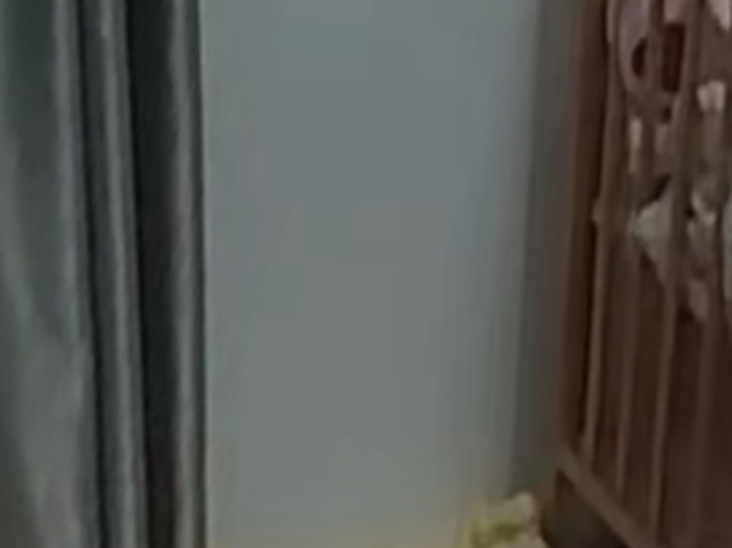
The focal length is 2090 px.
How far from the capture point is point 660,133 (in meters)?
1.759

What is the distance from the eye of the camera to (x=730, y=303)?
167.5 centimetres

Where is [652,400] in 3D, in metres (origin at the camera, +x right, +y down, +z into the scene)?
(0.254, 0.113, 1.848)

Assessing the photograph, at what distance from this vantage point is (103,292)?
2.021 metres

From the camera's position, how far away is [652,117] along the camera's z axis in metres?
1.771

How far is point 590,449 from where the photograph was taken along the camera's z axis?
77.57 inches

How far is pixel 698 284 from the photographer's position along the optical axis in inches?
69.39

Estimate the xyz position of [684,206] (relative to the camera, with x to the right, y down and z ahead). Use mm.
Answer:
(267, -56, 1748)

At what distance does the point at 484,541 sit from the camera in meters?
2.078

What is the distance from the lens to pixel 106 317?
2015 millimetres

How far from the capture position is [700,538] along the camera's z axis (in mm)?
1856

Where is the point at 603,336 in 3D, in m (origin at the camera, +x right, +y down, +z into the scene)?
(0.216, 0.056, 1.895)
